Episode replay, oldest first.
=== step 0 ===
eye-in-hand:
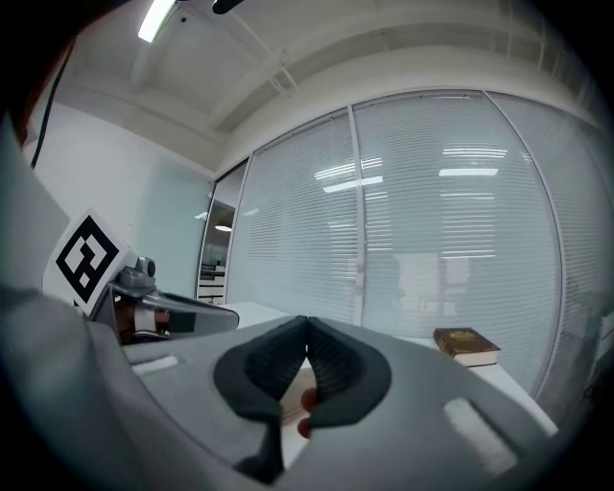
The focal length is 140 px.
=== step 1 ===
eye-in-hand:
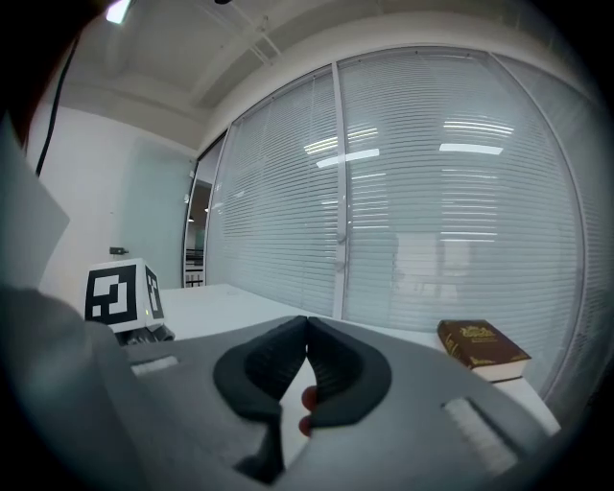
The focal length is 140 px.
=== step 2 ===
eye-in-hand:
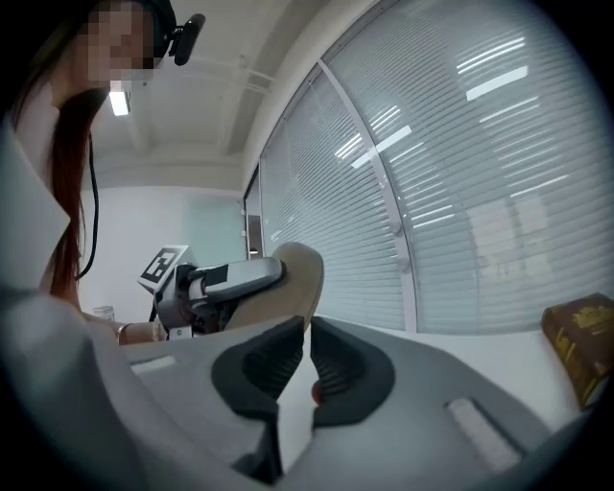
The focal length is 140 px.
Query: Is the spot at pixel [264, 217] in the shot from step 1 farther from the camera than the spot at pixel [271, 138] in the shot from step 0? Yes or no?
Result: no
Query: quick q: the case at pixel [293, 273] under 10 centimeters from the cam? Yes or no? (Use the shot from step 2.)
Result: no
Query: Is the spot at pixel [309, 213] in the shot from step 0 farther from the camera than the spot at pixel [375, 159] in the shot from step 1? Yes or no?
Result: yes
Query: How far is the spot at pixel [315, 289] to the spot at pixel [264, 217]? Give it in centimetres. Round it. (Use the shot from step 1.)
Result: 44 centimeters
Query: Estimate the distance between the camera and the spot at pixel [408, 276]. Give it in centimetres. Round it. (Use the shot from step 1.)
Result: 39 centimeters
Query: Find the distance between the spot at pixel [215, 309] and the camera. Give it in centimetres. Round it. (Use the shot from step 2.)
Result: 14 centimeters
